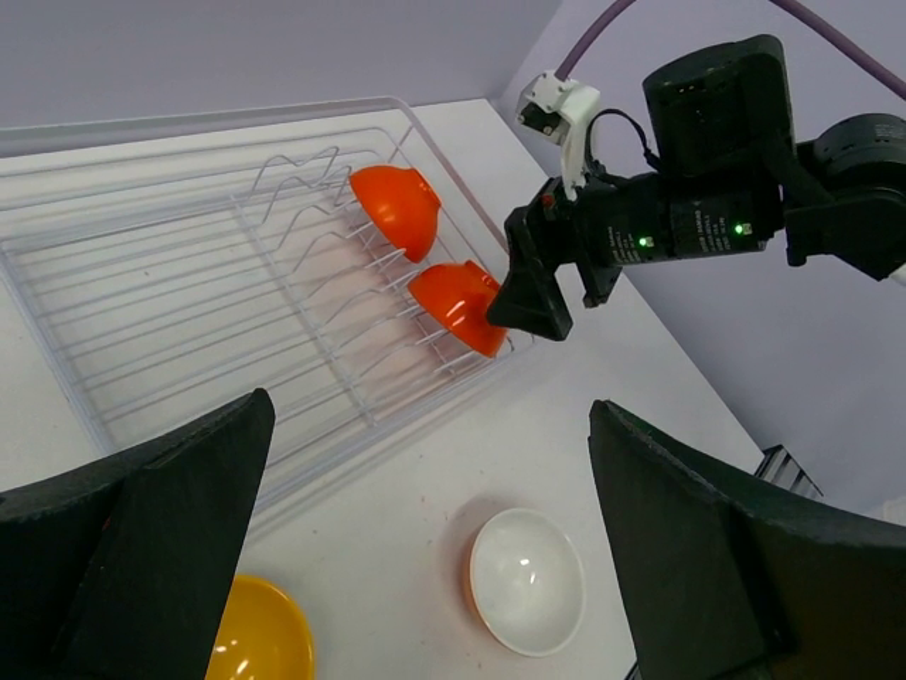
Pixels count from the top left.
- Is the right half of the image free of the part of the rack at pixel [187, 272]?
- Yes
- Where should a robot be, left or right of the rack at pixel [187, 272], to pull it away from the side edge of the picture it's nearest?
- Right
